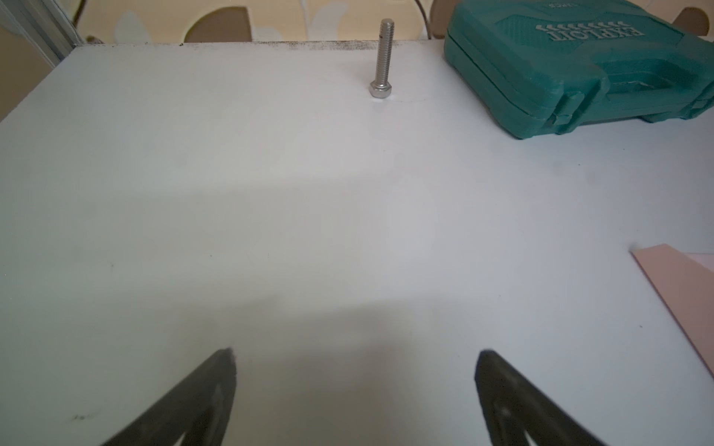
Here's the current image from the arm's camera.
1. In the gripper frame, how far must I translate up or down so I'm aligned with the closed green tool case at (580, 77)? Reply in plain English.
I'd say 3.7 inches up.
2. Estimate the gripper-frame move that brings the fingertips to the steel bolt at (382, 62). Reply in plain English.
Move 1.1 inches right, 4.3 inches up and 9.1 inches forward.
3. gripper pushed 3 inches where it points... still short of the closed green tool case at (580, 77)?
Yes
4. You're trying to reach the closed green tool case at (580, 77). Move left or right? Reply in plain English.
Going by the photo, right.
